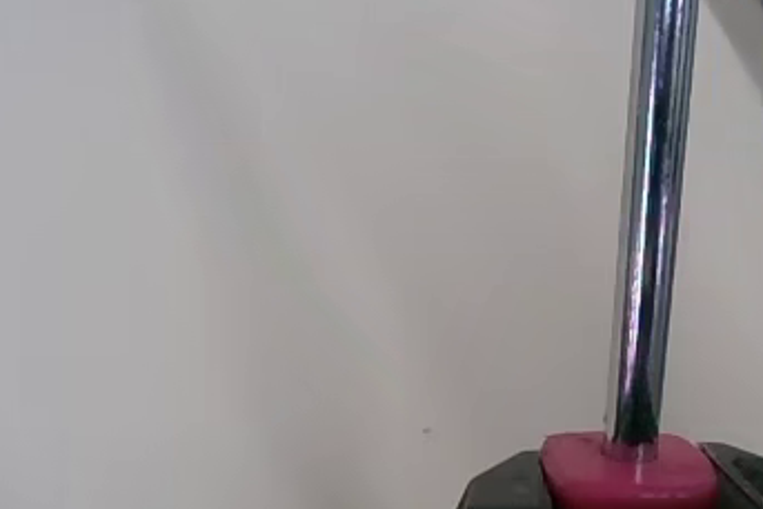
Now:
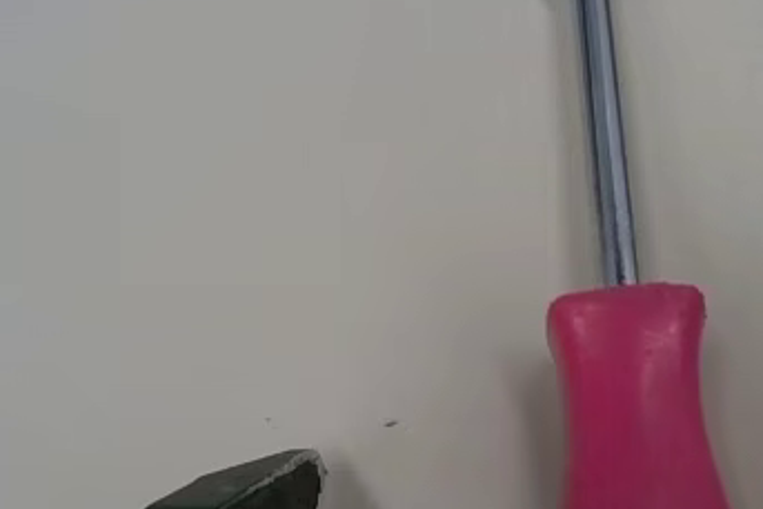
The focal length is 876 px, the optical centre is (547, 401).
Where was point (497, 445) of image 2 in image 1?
[502, 457]
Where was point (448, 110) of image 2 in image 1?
[469, 233]
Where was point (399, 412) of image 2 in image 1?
[444, 436]
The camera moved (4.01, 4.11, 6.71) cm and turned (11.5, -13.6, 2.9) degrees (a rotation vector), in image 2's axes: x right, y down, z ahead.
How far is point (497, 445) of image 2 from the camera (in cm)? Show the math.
Same point in image 1: (502, 457)
Lens distortion: small
Without the rotation = (502, 457) rotated by (-11.5, 13.6, -2.9) degrees = (722, 639)
Disparity in x = 722 − 497 = 225 px
Pixels from centre = 722 − 547 = 175 px
Depth = (focal length × move right − pixels from centre × move ahead) ÷ disparity = (876 × 4.01 − 175 × 6.71) ÷ 225 = (3512.76 − 1174.25) ÷ 225 = 2338.51 ÷ 225 = 10.4 cm
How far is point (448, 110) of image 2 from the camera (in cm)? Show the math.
Same point in image 1: (469, 233)
Lens distortion: small
Without the rotation = (469, 233) rotated by (-11.5, 13.6, -2.9) degrees = (674, 410)
Disparity in y = 410 − 110 = 300 px
Pixels from centre = 410 − 401 = 9 px
Depth = (focal length × move down − pixels from centre × move ahead) ÷ disparity = (876 × 4.11 − 9 × 6.71) ÷ 300 = (3600.36 − 60.39) ÷ 300 = 3539.97 ÷ 300 = 11.8 cm
